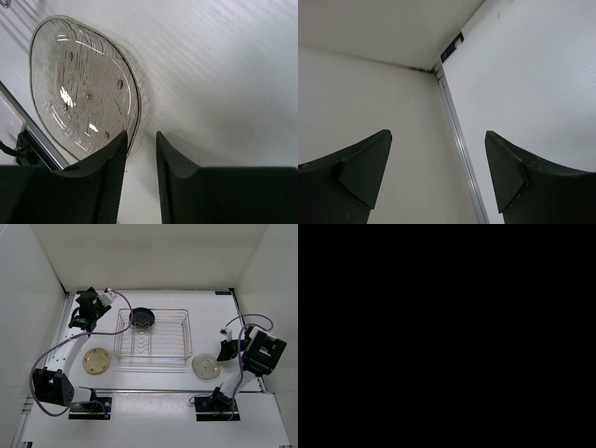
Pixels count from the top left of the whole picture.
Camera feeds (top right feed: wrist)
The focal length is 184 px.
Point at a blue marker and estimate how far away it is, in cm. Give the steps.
Position in the image: (451, 47)
Opposite edges: (441, 60), (463, 34)
Span in pixels = √((463 - 441)² + (60 - 34)²) = 34 px
Physical span ≈ 10.2 cm
Distance from the camera = focal length · physical span / span in pixels = 184 · 10.2 / 34 = 55.2 cm
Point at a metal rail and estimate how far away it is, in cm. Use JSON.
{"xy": [459, 140], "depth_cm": 54.3}
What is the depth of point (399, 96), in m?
0.545
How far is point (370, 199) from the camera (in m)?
0.110
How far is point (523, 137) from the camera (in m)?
0.363
